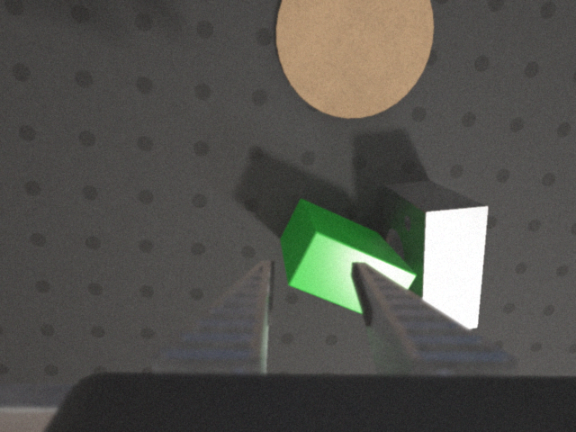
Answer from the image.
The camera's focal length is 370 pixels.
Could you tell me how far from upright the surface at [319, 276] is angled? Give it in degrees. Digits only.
90

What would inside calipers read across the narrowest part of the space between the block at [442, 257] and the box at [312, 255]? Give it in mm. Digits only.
5

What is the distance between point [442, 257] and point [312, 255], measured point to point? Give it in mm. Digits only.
76

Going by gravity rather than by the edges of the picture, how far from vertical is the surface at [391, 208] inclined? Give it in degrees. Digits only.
0

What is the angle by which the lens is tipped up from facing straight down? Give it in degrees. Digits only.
18

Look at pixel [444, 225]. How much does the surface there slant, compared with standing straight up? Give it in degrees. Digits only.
90

